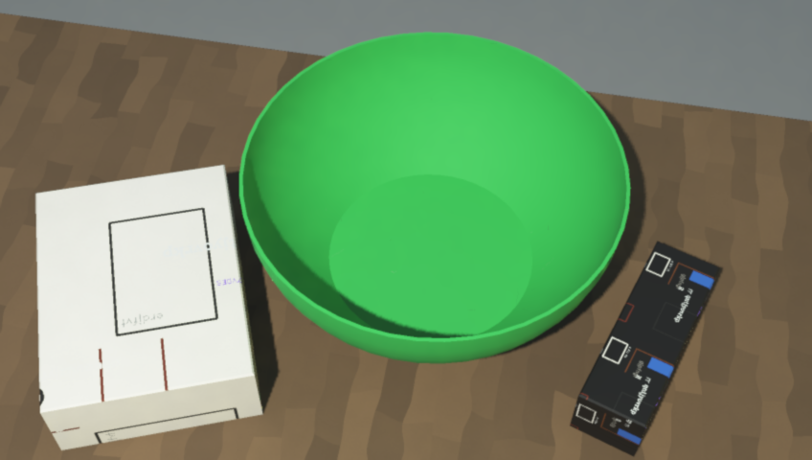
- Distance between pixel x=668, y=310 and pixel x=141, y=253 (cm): 24 cm
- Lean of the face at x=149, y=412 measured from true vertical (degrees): 0°
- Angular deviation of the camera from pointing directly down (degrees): 35°
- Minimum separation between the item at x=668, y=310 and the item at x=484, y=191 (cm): 2 cm
